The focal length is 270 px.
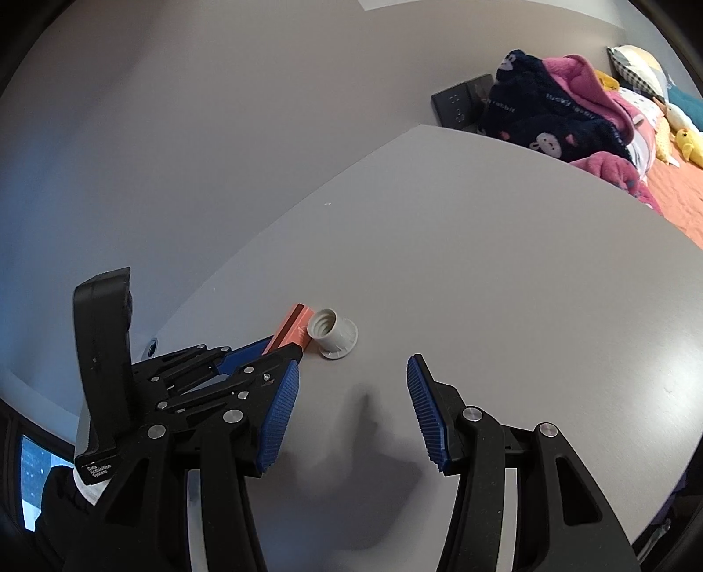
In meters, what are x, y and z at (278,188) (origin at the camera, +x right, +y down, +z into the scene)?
(-0.103, -0.151, 0.345)

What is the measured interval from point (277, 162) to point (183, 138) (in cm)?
13.6

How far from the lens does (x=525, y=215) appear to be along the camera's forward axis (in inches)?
7.26

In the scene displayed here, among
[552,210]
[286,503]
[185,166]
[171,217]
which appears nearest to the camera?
[286,503]

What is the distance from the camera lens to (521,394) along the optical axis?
0.121 meters

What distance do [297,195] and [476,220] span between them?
0.839ft

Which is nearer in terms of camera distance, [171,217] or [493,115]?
[171,217]

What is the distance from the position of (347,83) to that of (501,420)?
1.341ft

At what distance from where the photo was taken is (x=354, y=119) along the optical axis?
0.327 metres

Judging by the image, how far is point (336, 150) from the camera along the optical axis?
1.141 ft

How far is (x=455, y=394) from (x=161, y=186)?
1.236ft

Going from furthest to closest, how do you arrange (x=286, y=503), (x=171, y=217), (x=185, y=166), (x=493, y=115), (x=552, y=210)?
(x=493, y=115), (x=171, y=217), (x=185, y=166), (x=552, y=210), (x=286, y=503)

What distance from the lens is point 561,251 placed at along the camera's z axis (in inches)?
5.99

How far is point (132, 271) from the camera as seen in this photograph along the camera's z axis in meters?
0.297

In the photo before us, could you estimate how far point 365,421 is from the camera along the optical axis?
0.155 m

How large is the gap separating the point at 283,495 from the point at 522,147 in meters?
0.407

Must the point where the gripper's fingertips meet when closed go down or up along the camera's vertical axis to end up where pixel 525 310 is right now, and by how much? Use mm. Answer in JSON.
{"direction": "up", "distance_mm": 27}

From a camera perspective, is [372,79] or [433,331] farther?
[372,79]

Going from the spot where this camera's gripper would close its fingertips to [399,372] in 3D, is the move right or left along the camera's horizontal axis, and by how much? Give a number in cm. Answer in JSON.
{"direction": "right", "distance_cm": 2.9}

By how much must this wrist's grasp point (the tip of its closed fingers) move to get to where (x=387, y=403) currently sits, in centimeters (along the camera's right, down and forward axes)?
(2.1, 2.9, 2.7)

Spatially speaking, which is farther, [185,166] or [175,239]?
[175,239]

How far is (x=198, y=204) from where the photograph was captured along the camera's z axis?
303 millimetres

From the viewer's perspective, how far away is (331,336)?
176 millimetres

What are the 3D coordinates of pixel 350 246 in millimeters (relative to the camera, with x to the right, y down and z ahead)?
(-2, -48, 258)

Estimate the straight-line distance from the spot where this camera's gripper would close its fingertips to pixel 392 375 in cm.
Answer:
4.6

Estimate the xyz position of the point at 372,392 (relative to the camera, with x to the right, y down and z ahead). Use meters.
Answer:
(0.013, 0.061, 0.165)

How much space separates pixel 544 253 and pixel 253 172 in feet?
1.118
